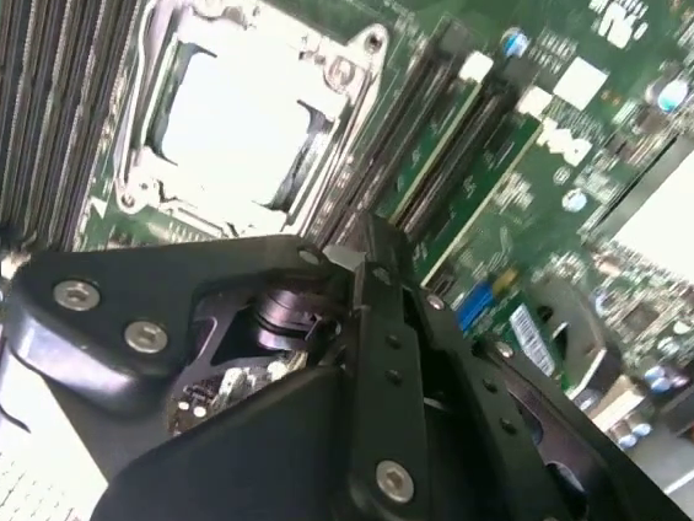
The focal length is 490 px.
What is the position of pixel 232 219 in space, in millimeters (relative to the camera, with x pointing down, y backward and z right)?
(-16, -187, -44)

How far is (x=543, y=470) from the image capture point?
0.262 ft

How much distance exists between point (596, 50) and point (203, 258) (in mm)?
141

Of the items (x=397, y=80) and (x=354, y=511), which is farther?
(x=397, y=80)

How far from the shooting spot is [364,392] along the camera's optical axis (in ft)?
0.259

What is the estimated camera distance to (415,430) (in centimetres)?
7.6

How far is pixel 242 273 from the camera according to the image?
10.2cm

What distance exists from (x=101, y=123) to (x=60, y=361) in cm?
13.0

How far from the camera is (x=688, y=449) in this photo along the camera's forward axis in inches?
8.65

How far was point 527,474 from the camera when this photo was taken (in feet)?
0.250

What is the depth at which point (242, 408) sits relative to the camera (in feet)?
0.249

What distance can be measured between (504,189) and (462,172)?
19mm

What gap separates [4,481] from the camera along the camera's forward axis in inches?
7.76

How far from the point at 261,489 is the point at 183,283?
4.2 centimetres

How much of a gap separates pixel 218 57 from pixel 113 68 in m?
0.038

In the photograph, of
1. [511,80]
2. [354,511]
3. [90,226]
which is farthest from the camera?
[90,226]

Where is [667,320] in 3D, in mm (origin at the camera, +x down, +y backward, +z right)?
(26, -208, 138)

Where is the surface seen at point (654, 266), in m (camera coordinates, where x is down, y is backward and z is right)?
(0.002, -0.194, 0.123)

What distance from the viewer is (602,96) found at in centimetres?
16.4

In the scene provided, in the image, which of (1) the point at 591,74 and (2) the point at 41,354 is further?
(1) the point at 591,74

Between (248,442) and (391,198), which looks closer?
(248,442)

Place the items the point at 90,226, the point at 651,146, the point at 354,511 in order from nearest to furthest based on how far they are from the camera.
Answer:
the point at 354,511
the point at 651,146
the point at 90,226

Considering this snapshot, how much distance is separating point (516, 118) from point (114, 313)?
130mm
